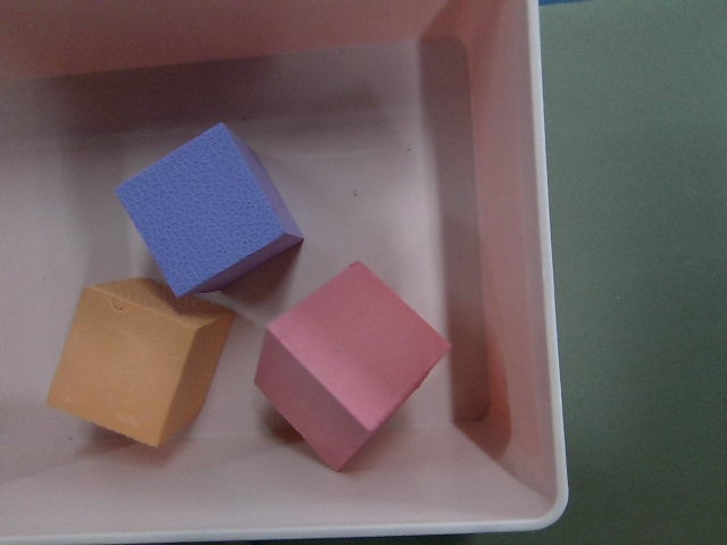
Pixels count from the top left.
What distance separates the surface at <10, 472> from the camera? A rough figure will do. Estimated at 289 millimetres.
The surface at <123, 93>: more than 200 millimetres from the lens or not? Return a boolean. true
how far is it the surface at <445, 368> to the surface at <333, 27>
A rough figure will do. 199 millimetres
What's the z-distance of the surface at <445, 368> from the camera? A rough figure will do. Roughly 305 millimetres.
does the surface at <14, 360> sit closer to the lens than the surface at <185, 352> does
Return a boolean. false
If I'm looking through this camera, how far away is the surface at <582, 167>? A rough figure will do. Maybe 299 millimetres.
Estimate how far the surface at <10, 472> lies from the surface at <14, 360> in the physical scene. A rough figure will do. Roughly 67 millimetres.
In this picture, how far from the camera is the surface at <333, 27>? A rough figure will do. The camera is 282 millimetres from the surface at <333, 27>.
